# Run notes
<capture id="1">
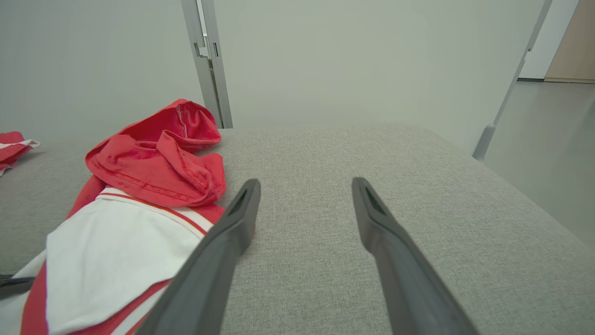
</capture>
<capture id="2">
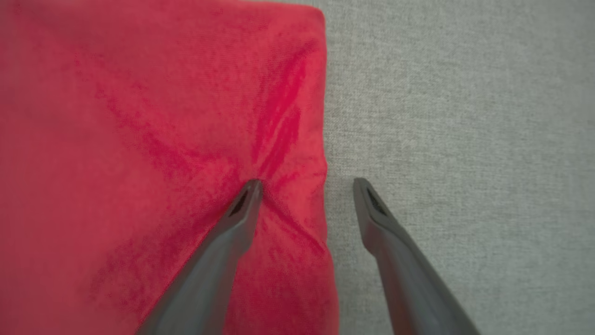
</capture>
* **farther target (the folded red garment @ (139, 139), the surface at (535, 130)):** surface at (535, 130)
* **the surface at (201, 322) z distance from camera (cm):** 5.7
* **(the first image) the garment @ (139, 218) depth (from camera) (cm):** 21.3
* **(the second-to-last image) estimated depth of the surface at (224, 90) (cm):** 72.2
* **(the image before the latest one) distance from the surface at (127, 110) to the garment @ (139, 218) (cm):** 68.6
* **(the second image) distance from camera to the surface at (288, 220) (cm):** 9.8
